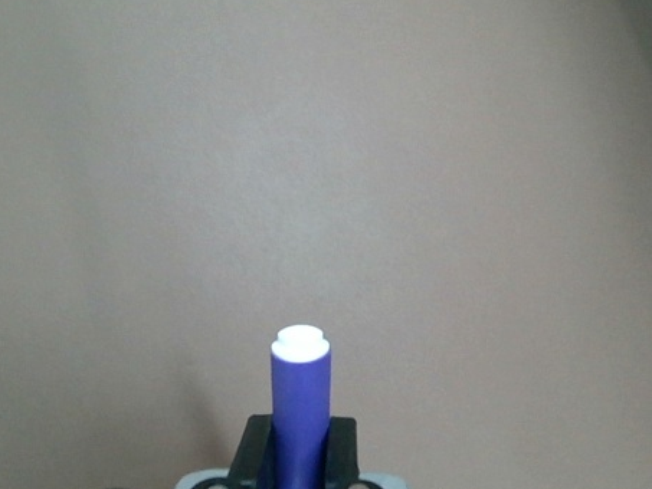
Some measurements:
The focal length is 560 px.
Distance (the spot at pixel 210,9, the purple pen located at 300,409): 32.1 cm
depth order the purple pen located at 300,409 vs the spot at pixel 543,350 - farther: the spot at pixel 543,350
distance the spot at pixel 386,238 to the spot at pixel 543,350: 13.8 cm
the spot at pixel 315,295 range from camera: 36.9 cm
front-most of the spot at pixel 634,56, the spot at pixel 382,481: the spot at pixel 382,481
